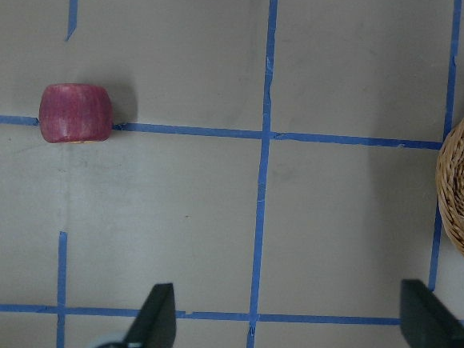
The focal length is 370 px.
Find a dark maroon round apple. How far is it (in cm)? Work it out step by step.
Pixel: (75, 111)
Edge pixels: (75, 84), (76, 141)
Span in pixels = √((76 - 75)² + (141 - 84)²) = 57 px
Actual span ≈ 6.3 cm
Depth = focal length × actual span / span in pixels = 370 × 6.3 / 57 = 40.9 cm
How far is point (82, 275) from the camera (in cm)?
47.2
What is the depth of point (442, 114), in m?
0.485
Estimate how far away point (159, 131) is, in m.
0.466
